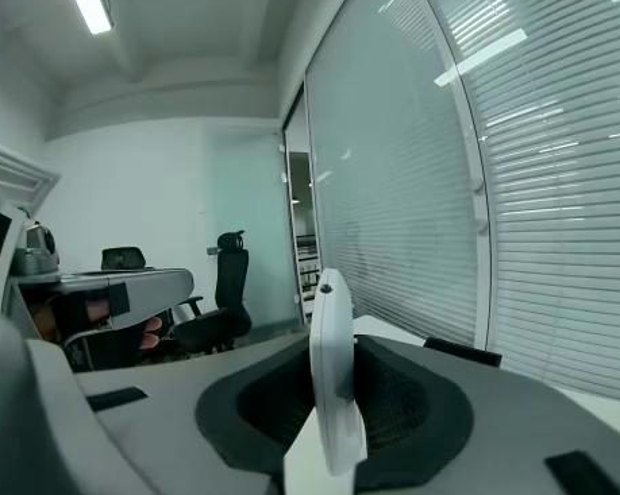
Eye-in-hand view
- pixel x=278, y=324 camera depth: 238.7 cm
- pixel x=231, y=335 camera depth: 157.9 cm
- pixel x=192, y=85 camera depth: 189.9 cm
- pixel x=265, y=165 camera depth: 217.9 cm
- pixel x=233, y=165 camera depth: 208.7 cm
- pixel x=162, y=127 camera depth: 185.7 cm
